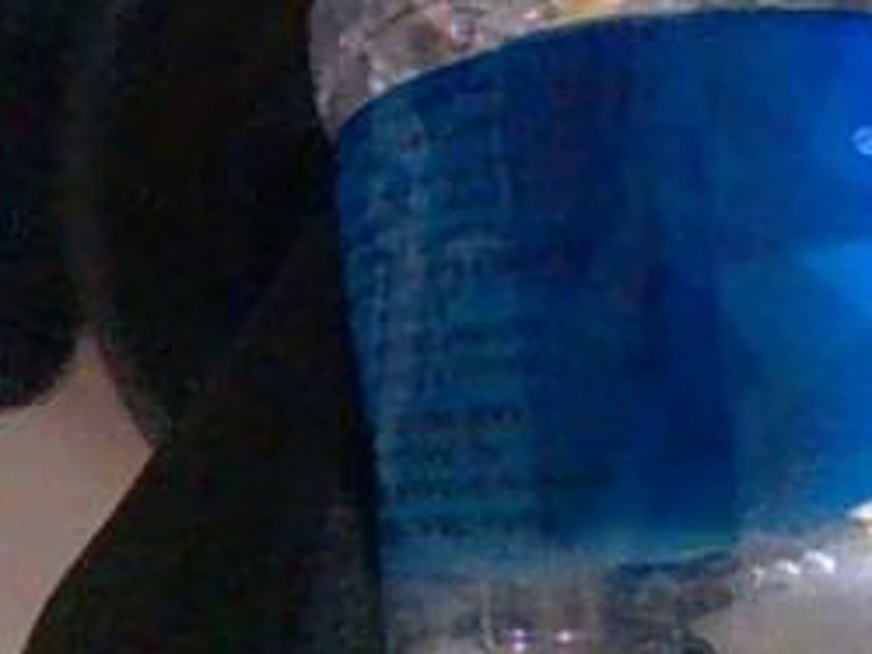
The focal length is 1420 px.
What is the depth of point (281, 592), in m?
0.064
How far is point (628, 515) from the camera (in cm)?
6.4
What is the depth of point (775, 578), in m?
0.063
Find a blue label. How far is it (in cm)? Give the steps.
Pixel: (698, 278)
Edge pixels: (665, 17), (738, 540)
Size in the image = sqrt((738 - 665)**2 + (540 - 17)**2) = 528 px
Physical size ~ 2.4 cm
Depth = focal length * physical size / size in the image = 1420 * 2.4 / 528 = 6.5 cm
